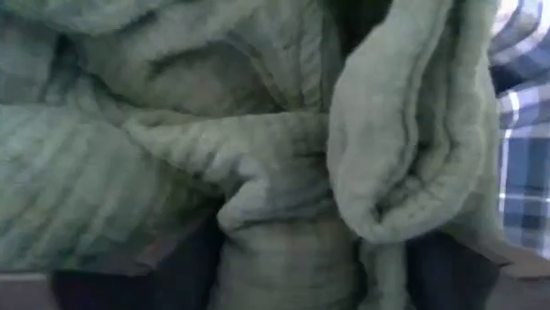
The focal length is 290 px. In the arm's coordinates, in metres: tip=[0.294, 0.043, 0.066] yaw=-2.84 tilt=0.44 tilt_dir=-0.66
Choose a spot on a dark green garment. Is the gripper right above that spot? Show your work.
Dark green garment: at (287, 208)
Spot straight below the gripper: (305, 214)
Offset right in the image ≈ 0.000 m
Offset up in the image ≈ 0.006 m
Image right, in the arm's axes = (cos(yaw), sin(yaw)) = (cos(-2.84), sin(-2.84)) = (-0.955, -0.297)
Image up, in the arm's axes = (-sin(yaw), cos(yaw)) = (0.297, -0.955)
Move = offset right · image right + offset up · image up = 0.000 · (-0.955, -0.297) + 0.006 · (0.297, -0.955) = (0.002, -0.006) m
Goal = tip + move = (0.294, 0.043) + (0.002, -0.006) = (0.296, 0.037) m
Length of the move = √(0.002² + (-0.006)²) = 0.006 m
Lined up (within 0.02 m)? 0.006 < 0.02, so yes
